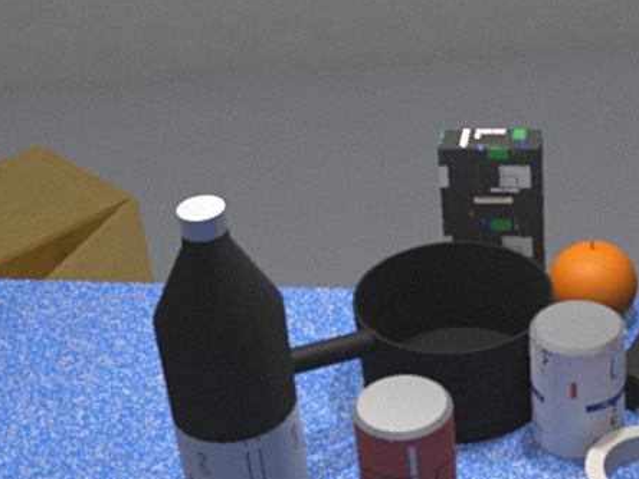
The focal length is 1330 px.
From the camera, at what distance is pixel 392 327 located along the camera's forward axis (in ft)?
3.96

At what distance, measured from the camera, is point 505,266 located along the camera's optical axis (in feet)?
3.87

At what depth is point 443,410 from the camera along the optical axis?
963 millimetres

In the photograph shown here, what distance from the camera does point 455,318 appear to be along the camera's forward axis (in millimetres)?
1227

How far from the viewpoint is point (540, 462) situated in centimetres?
106.8

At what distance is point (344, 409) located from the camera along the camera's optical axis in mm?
1154

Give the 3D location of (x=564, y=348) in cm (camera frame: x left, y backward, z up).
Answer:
(-18.7, -101.2, -8.4)

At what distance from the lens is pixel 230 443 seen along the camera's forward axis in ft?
2.91

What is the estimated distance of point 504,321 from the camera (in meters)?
1.21

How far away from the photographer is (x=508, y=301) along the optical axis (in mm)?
1195
